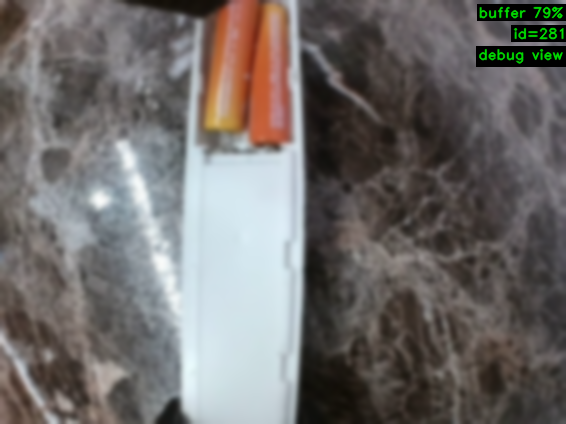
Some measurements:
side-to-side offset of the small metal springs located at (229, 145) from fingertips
I'd say 0.3 centimetres to the left.

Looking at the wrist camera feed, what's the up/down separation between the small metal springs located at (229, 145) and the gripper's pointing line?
7.1 centimetres up.

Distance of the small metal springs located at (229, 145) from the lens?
That's 8.5 centimetres.

